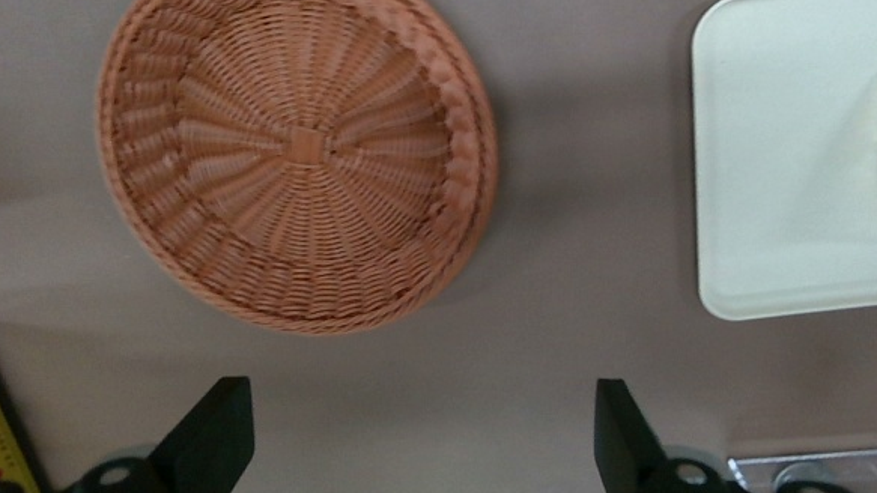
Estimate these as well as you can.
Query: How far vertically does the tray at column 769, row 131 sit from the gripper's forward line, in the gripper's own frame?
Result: up: 0.057m
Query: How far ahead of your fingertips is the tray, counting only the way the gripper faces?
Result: 0.298m
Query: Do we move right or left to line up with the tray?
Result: right
